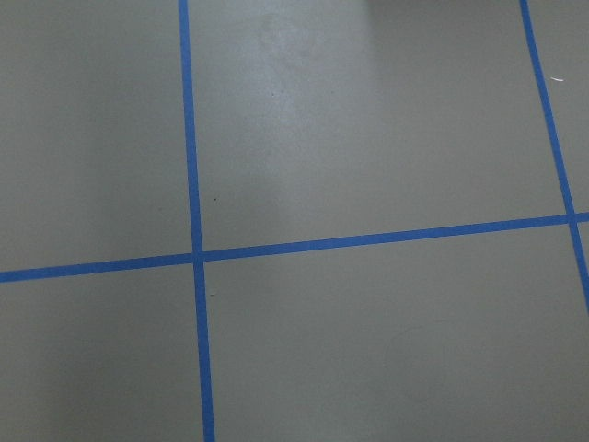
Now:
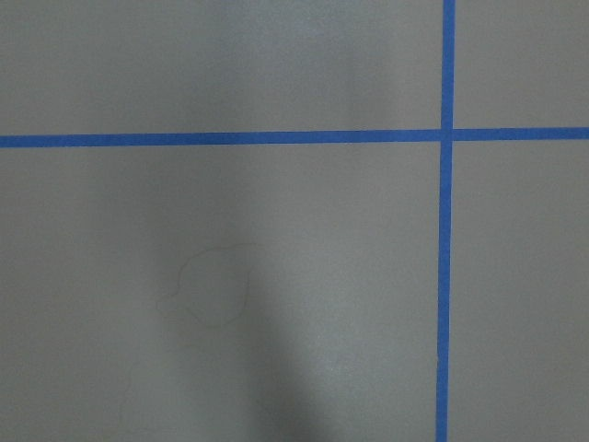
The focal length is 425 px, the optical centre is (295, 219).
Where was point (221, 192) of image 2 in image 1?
[410, 280]
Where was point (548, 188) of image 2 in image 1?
out of view
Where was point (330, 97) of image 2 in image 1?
[482, 197]
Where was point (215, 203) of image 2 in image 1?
[406, 289]
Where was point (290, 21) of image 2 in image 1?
[443, 145]
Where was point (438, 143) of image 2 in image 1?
[566, 225]
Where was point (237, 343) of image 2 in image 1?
[442, 414]
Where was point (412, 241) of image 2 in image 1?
[566, 304]
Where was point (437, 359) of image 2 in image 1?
out of view
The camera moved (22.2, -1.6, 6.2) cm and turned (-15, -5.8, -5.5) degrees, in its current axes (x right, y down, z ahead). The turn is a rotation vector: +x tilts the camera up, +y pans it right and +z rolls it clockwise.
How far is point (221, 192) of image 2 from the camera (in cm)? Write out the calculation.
Match in image 1: (410, 280)
Lens distortion: small
Corrected for the turn = (410, 280) rotated by (15, 5.8, 5.5) degrees = (456, 182)
Disparity in x = 456 - 221 = 235 px
Pixels from centre = 456 - 295 = 161 px
Depth = (focal length * move right - pixels from centre * move ahead) / disparity = (425 * 22.2 - 161 * 6.2) / 235 = (9435 - 998.2) / 235 = 8436.8 / 235 = 35.9 cm
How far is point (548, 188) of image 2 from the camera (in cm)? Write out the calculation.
Match in image 1: out of view, so can't triangulate
Estimated depth ≈ 35.7 cm
